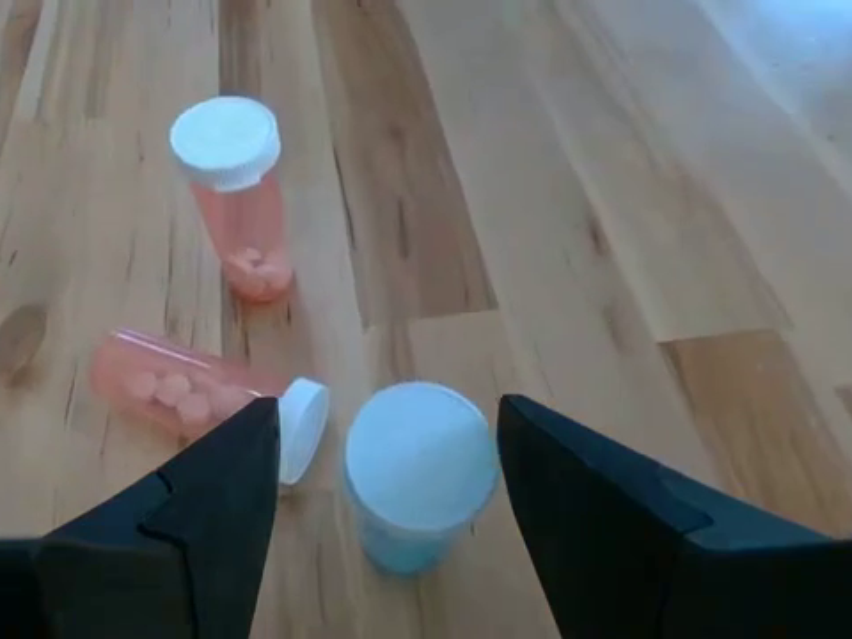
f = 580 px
**Tell me the horizontal and vertical moves to align the end effector with the pink bottle located at [222, 132]. Reply in plain English.**
The sideways and vertical offset from the gripper's axis to the pink bottle located at [222, 132] is 4.0cm left and 4.9cm up.

**How much more forward travel do the fingers need to be level with the pink bottle located at [222, 132]? Reply in plain English.**
The forward distance from the fingertips along the approach axis to the pink bottle located at [222, 132] is 5.0cm.

